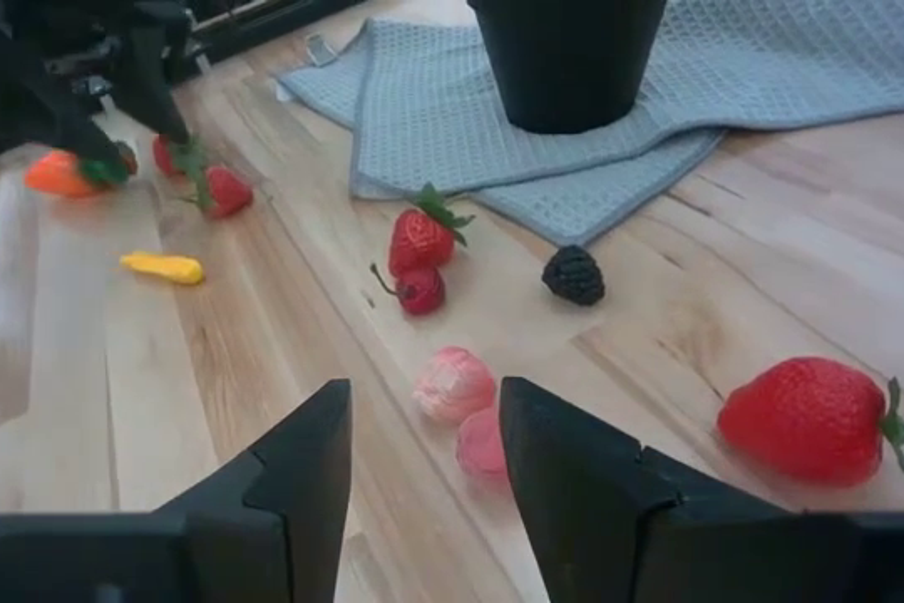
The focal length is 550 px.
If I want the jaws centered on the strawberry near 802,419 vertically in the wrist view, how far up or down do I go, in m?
down by 0.032
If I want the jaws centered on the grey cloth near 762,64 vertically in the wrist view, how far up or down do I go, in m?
up by 0.077
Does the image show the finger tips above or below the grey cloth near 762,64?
Below.
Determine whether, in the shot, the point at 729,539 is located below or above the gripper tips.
Below.
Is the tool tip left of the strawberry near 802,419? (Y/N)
Y.
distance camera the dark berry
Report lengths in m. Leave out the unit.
0.234
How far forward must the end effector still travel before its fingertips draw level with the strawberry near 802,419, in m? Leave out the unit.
0.042
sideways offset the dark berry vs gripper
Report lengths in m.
right by 0.074
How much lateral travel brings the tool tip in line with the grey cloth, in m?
right by 0.225
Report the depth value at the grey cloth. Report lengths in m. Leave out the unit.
0.327
